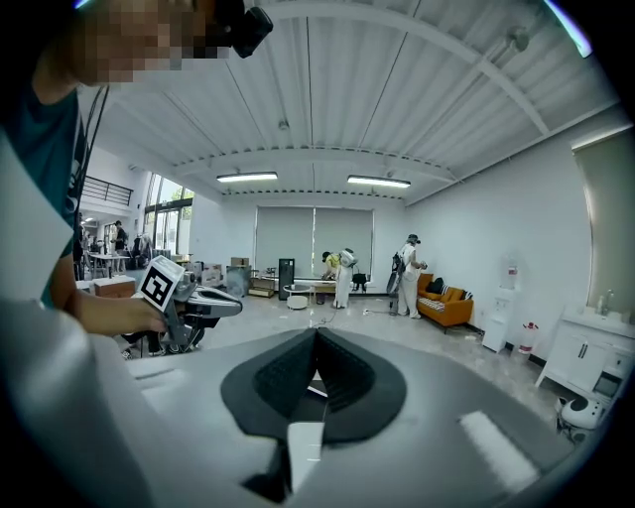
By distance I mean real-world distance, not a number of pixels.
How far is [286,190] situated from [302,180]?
850 millimetres

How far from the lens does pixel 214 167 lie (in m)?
2.280

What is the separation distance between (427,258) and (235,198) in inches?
230.98

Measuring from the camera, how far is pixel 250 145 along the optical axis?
207.5 centimetres

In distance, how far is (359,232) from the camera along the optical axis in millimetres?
4545

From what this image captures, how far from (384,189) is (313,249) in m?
2.691

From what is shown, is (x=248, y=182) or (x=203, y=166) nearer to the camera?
(x=203, y=166)

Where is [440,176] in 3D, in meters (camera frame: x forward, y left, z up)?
(2.228, -2.384, 1.517)

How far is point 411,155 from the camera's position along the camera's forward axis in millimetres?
2088

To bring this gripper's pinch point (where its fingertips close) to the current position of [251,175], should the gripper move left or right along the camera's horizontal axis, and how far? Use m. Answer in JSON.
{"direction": "left", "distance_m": 1.193}

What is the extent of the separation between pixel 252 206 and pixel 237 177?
6.472 feet

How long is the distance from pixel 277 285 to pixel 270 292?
306 millimetres

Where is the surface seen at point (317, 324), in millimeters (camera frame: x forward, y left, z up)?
(2556, -2, -1274)

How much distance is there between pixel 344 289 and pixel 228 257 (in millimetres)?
3673

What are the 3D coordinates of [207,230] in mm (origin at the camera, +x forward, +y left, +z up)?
(4321, 3621, 787)

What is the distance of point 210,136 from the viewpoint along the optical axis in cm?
168.1

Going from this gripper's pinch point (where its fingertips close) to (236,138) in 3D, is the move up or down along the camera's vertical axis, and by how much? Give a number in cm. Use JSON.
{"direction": "up", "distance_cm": 188.2}

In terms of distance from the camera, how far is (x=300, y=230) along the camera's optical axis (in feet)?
14.786

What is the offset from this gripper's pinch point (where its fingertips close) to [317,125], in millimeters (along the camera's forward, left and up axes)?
(1572, -8, 1813)

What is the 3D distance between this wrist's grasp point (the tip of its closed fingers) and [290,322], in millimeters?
2813

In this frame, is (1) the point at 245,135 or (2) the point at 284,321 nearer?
(1) the point at 245,135

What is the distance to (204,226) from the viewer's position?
4.311 meters

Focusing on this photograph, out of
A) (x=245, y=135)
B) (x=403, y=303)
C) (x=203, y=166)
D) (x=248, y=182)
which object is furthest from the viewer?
(x=248, y=182)

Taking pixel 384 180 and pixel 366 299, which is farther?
pixel 366 299

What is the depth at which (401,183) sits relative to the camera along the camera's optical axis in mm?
2479

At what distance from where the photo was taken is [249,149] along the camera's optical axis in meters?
2.185

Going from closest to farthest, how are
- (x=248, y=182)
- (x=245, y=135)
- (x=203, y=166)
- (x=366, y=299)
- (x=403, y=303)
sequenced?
(x=245, y=135)
(x=203, y=166)
(x=403, y=303)
(x=248, y=182)
(x=366, y=299)
